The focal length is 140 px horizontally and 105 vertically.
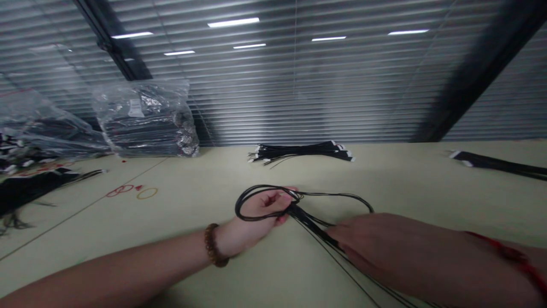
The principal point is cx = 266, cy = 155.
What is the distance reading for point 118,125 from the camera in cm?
47.1

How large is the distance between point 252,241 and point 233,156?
1.173 ft

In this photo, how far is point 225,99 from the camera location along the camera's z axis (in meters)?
0.501

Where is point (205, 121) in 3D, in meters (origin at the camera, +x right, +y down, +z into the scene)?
(-0.258, -0.191, 0.574)

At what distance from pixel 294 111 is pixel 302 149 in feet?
0.627

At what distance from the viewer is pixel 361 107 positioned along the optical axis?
1.574 ft

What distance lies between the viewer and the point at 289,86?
1.486 ft

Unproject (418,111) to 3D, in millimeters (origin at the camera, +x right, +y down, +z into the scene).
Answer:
(539, -205, 480)

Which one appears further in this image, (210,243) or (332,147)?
(332,147)

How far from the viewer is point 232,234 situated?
0.562 feet

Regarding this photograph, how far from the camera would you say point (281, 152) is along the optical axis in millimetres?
486

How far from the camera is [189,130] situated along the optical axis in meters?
0.479

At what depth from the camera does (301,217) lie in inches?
8.17

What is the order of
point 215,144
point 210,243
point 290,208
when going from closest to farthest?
point 210,243 → point 290,208 → point 215,144

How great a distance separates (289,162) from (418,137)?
0.538 m

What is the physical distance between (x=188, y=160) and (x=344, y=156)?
1.766 feet

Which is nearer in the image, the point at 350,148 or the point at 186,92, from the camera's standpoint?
the point at 186,92

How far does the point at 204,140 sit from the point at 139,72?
0.343 m

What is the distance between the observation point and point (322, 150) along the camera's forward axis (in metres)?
0.481

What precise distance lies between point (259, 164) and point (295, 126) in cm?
27.3

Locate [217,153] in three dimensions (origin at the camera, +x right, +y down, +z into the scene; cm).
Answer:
(-18.6, -0.8, 52.1)

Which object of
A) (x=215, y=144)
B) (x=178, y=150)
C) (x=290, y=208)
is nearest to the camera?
(x=290, y=208)

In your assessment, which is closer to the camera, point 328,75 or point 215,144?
point 328,75
